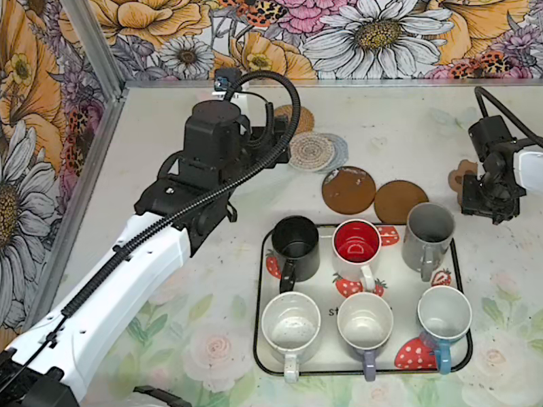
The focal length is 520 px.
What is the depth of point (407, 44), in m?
1.209
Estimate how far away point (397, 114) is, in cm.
119.2
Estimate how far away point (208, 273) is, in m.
0.937
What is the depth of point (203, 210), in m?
0.567
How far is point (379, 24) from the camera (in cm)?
116.1
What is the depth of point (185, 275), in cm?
93.7
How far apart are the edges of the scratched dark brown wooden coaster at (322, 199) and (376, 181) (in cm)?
11.4
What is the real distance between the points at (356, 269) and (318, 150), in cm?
31.6
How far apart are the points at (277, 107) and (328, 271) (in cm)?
43.2
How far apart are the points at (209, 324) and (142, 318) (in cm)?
11.6
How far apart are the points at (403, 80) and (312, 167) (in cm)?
37.1
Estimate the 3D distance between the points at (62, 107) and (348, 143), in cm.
59.7
